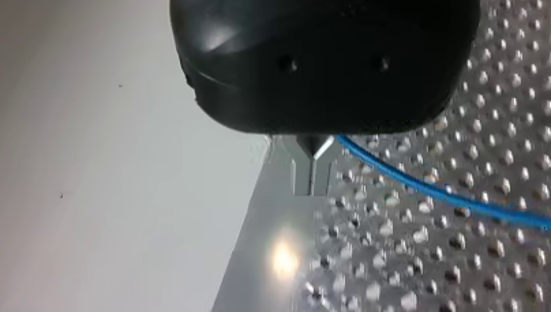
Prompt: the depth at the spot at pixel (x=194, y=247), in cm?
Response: The camera is 28.6 centimeters from the spot at pixel (x=194, y=247).

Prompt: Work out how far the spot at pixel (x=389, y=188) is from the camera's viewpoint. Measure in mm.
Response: Approximately 264 millimeters.

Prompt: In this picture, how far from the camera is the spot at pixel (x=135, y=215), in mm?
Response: The spot at pixel (x=135, y=215) sits about 313 millimeters away.

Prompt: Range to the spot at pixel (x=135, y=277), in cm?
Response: The spot at pixel (x=135, y=277) sits about 28.8 centimeters away.

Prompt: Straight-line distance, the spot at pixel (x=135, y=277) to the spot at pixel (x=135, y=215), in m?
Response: roughly 0.047 meters

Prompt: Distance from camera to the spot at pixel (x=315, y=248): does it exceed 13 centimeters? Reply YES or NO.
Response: YES.

